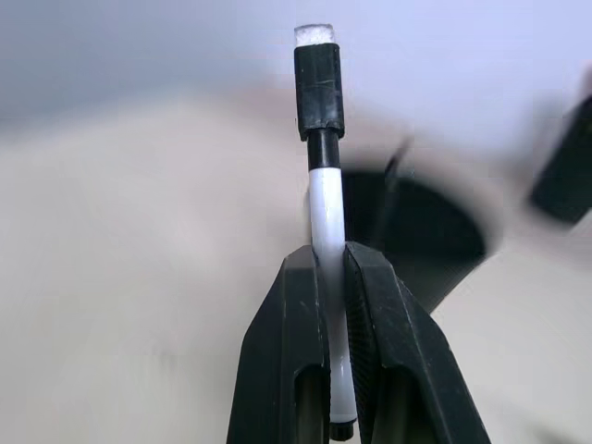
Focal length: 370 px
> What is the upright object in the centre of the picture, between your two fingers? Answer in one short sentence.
It is a dry-erase style marker with a cap on its upper end.
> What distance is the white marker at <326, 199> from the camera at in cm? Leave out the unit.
9.6
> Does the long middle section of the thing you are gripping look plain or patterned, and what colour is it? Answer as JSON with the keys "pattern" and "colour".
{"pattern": "plain", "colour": "white"}
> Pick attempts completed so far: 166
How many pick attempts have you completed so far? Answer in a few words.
166 pick attempts
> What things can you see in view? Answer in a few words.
Marker, dark container, gripper fingers, blurry dark object
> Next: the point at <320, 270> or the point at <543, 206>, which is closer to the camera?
point at <320, 270>
